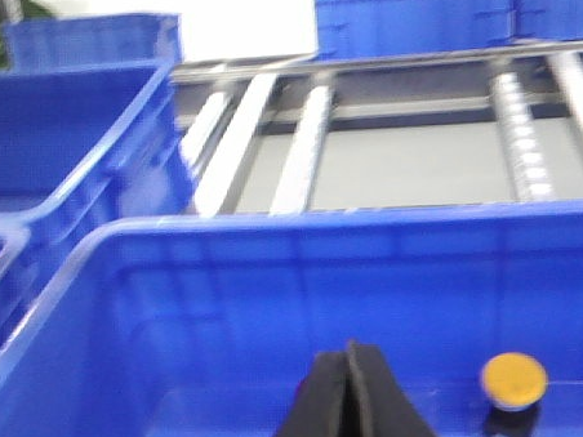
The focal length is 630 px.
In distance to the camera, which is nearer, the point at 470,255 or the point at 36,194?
the point at 470,255

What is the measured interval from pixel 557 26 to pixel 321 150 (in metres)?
1.044

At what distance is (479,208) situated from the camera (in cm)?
41.0

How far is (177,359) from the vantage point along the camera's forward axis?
0.515 metres

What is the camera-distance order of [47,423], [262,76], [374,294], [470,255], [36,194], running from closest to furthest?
1. [47,423]
2. [470,255]
3. [374,294]
4. [36,194]
5. [262,76]

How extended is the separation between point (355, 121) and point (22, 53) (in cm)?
117.3

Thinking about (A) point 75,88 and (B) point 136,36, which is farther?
(B) point 136,36

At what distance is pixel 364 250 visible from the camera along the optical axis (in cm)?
43.1

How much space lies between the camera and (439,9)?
1361 mm

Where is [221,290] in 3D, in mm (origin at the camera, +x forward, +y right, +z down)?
(470, -51, 53)

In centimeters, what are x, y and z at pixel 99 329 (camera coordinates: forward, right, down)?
(44.2, -12.9, 7.5)

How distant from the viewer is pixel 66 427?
1.303ft

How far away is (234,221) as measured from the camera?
440 mm

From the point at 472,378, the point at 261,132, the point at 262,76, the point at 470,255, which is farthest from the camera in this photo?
the point at 262,76

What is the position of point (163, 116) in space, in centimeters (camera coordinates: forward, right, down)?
(70.5, -13.9, -11.1)

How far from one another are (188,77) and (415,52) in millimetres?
547

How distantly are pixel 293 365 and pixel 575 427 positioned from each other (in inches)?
8.40

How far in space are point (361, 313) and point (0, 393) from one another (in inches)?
9.31

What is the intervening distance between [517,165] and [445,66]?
0.323 m

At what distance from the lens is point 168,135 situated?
71.6 cm

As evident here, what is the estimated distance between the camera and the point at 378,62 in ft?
3.487

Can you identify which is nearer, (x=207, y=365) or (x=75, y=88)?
(x=207, y=365)

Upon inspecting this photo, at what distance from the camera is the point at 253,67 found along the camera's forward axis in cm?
111.6
